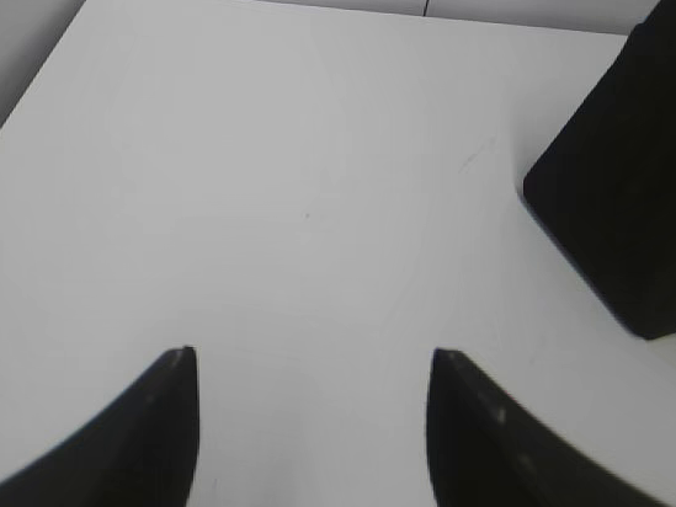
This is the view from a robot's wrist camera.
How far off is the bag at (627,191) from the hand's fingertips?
Around 350 millimetres
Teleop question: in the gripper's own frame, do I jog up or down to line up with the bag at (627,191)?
Down
